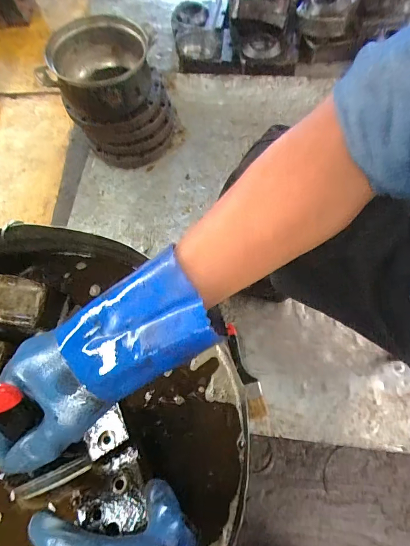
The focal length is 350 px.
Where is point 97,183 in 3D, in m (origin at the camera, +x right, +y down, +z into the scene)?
(-0.321, -0.267, 1.037)

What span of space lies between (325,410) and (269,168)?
64.6cm

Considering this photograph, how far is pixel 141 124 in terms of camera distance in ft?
3.281

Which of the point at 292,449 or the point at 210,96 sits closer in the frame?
the point at 292,449

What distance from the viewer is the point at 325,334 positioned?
79.6 centimetres

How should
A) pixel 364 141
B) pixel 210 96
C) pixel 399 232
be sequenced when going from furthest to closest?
pixel 210 96
pixel 399 232
pixel 364 141

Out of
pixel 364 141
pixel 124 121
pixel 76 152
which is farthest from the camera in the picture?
pixel 76 152

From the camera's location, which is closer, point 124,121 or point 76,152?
point 124,121

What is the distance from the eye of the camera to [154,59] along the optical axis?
1368 millimetres

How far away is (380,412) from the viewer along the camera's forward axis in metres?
0.738

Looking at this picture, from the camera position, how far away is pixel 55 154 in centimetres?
115.2

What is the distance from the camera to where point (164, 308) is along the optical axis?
9.86 inches

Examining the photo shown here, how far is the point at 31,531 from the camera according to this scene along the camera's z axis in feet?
1.030

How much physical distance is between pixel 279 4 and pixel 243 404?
136.7 cm

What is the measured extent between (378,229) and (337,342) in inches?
20.07

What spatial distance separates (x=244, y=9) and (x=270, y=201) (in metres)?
1.388

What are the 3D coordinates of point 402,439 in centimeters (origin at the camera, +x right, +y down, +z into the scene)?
(40.6, 34.4, 71.4)

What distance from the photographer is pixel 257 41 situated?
1246 mm

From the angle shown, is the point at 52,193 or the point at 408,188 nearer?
the point at 408,188

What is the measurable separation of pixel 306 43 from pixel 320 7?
0.109 metres

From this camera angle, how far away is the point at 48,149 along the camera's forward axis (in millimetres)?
1147

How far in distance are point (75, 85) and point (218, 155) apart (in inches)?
18.33

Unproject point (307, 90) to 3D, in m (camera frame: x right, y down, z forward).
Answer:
(0.329, -0.588, 1.115)
